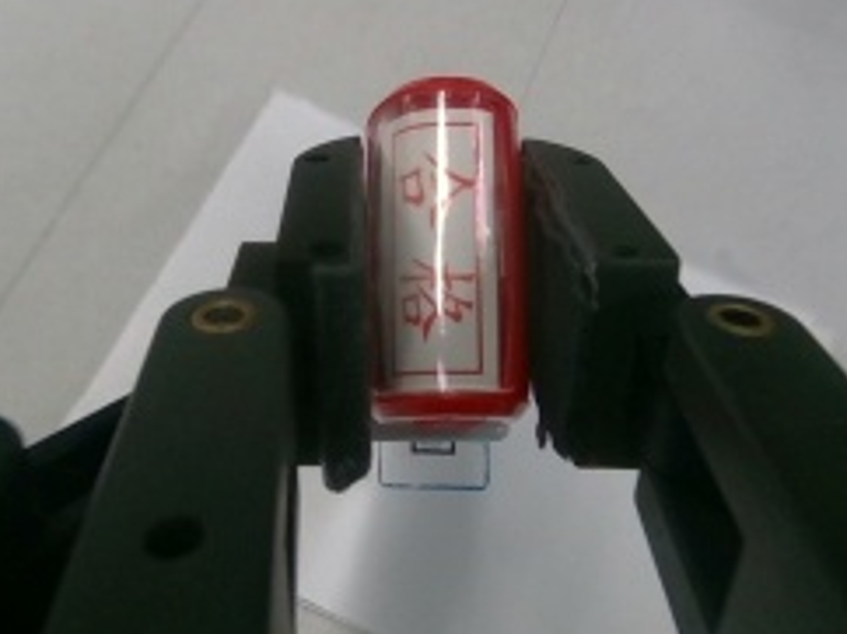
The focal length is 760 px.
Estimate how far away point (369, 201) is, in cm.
10.9
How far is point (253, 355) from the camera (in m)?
0.07
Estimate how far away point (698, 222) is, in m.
0.20
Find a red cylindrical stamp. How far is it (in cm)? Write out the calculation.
Pixel: (442, 127)
Opposite edges: (439, 78), (453, 424)
Apparent size = sqrt((453 - 439)^2 + (424 - 78)^2) = 346 px
Physical size: about 4.8 cm
Depth = focal length * physical size / apparent size = 760 * 4.8 / 346 = 10.5 cm
